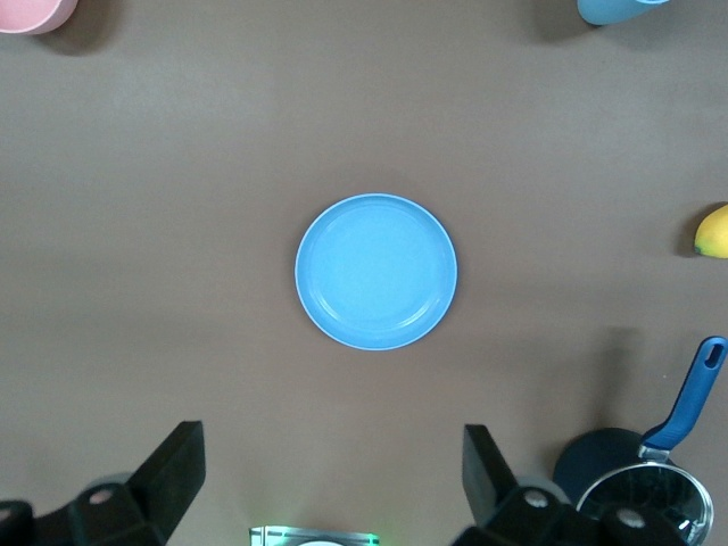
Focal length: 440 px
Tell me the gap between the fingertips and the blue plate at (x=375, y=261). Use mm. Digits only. 404
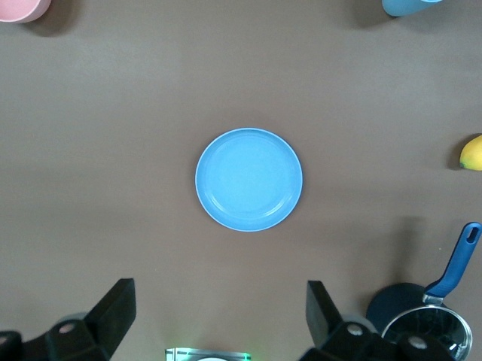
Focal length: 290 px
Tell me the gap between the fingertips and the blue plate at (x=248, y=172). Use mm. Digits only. 404
